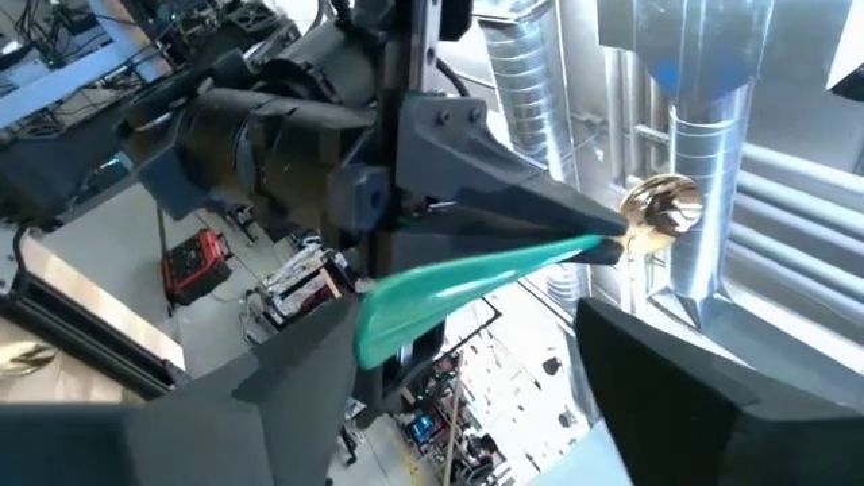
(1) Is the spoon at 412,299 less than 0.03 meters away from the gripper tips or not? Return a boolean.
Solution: True
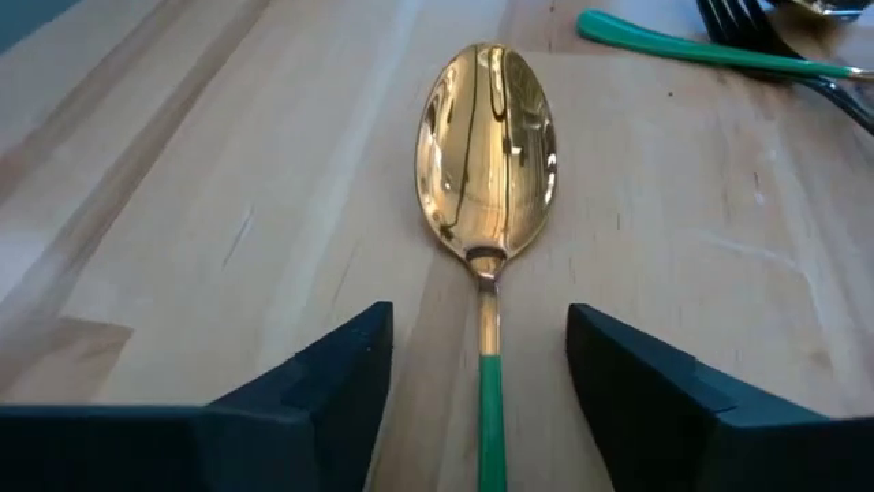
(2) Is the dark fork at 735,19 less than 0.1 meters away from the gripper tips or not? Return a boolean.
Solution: False
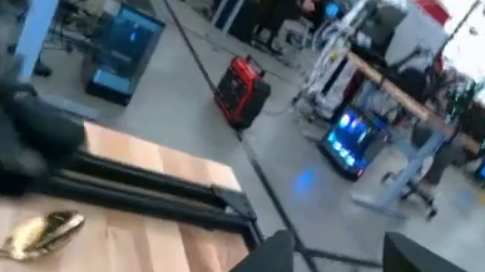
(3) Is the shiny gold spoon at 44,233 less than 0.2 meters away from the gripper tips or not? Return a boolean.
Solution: False
